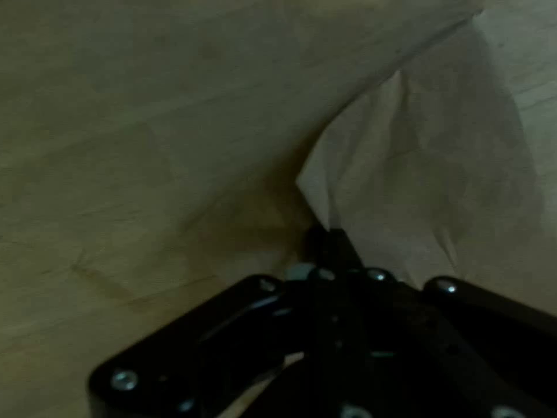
Along the camera's viewing axis, the table at (76,144) is fourteen centimetres out.
Out of point (157,86) and point (177,299), the one further from the camera is point (177,299).
Point (59,42) sits thirteen centimetres from the camera.
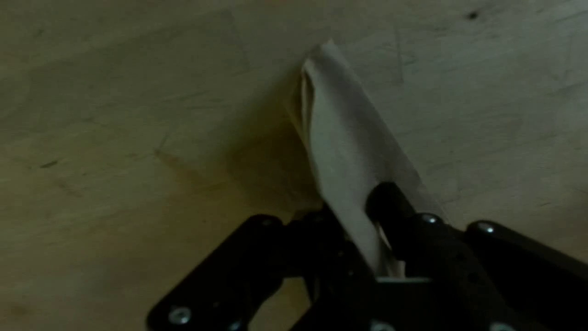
Along the camera's viewing axis, point (436,43) is fourteen centimetres out.
Out of point (92,212) and point (206,82), the one further from the camera is point (92,212).
The pale folded sheet at (344,119) sits fourteen centimetres from the camera.
